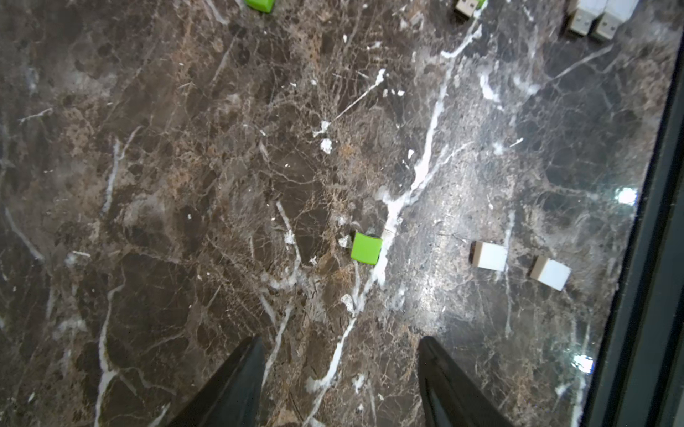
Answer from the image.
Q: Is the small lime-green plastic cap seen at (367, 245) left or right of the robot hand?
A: right
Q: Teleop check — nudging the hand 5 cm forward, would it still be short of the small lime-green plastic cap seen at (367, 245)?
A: yes
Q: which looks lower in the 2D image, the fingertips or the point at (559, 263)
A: the fingertips
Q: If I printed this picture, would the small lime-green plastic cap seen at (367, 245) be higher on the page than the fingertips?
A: yes
